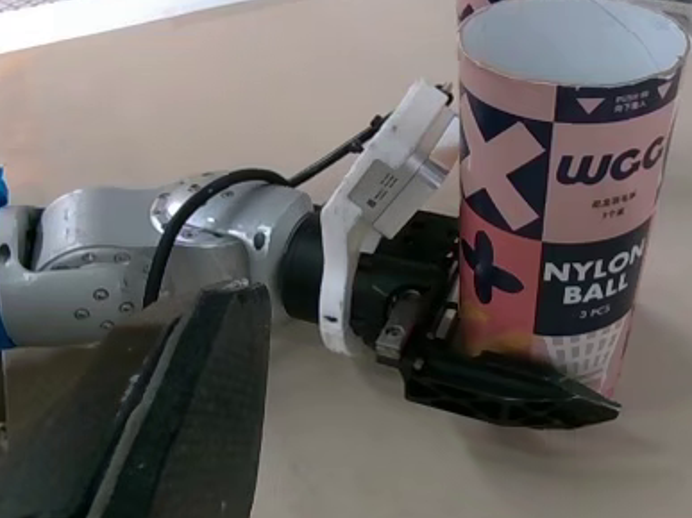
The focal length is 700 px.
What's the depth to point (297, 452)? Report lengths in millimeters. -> Point (297, 452) sits about 278 mm away.
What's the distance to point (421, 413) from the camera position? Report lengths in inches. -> About 11.1 in from the camera.
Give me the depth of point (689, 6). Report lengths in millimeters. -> Depth: 507 mm.
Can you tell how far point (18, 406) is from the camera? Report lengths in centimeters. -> Close to 31.9 cm.
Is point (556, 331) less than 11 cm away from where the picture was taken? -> no
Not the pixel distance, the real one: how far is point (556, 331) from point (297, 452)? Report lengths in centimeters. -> About 11.3 cm apart.
